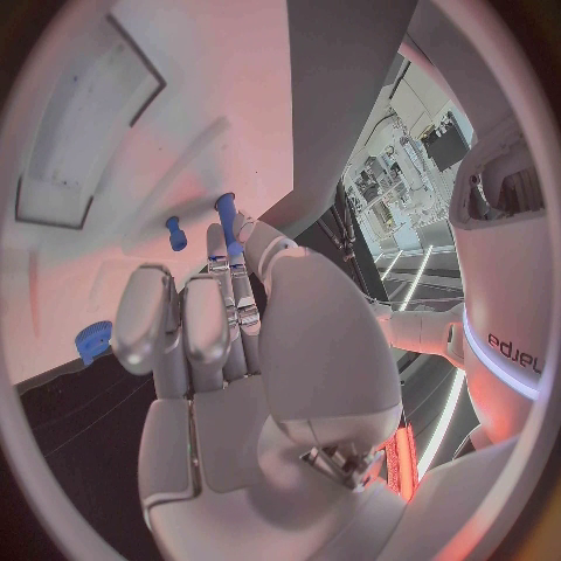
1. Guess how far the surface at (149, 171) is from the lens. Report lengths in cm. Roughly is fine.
6 centimeters
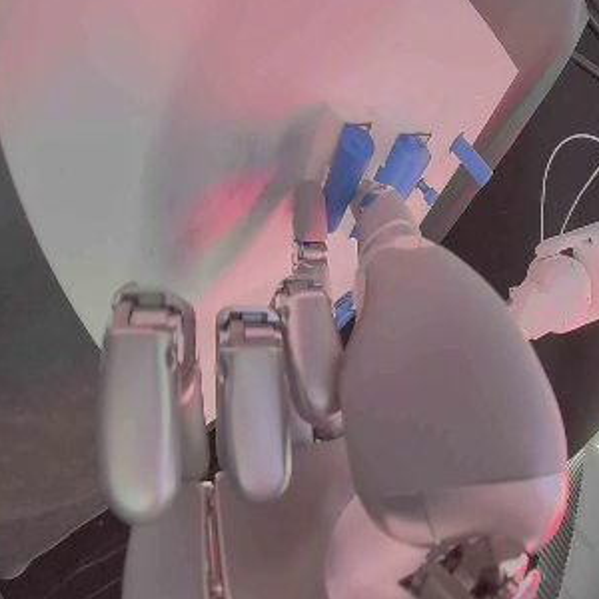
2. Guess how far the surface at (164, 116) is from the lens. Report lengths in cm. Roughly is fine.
7 centimeters
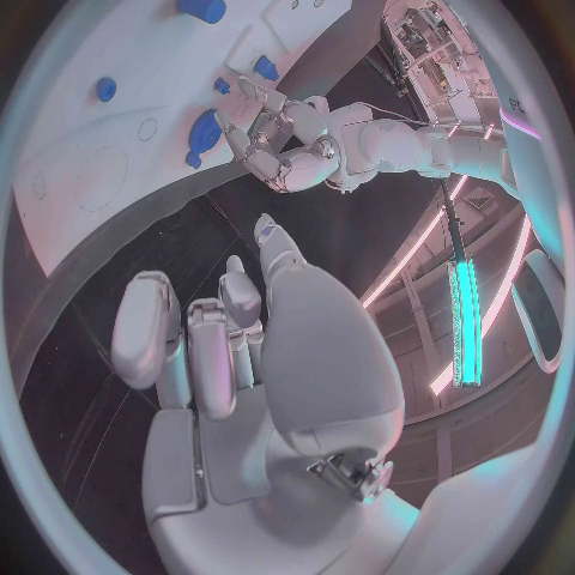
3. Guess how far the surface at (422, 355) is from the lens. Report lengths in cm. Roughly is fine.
173 centimeters
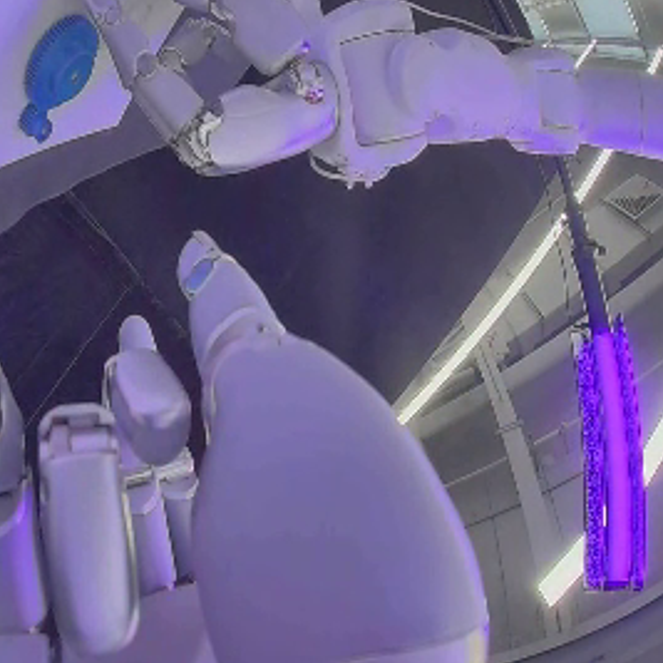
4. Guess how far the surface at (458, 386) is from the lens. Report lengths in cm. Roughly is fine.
297 centimeters
